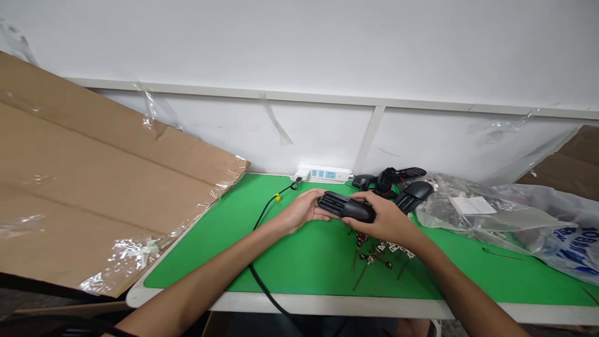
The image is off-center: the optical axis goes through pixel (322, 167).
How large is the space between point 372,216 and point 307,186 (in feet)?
0.813

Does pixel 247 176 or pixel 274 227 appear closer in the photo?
pixel 274 227

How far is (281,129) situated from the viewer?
433 mm

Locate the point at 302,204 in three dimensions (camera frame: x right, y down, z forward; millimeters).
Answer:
(-40, 96, 291)

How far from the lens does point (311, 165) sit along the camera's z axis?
0.504 metres

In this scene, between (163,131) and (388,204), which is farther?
(163,131)

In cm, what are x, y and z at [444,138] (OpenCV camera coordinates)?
(37.7, -11.8, 45.9)

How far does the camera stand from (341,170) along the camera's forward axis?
1.651 feet

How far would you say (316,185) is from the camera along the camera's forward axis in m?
0.502

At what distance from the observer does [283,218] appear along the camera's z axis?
26.9cm

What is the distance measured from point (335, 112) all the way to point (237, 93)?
24.9cm

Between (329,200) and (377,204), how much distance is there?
10.9cm

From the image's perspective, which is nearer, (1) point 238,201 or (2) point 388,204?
(2) point 388,204

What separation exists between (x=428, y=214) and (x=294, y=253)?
1.184 feet

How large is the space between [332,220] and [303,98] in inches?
16.27

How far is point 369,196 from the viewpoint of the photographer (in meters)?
0.296

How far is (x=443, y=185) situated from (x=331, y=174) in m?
0.350

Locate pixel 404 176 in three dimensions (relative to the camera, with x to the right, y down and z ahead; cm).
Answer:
(27.0, 3.9, 49.0)

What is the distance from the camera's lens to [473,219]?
0.363 meters

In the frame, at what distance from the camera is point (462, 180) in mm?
483

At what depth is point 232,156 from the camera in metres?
0.419
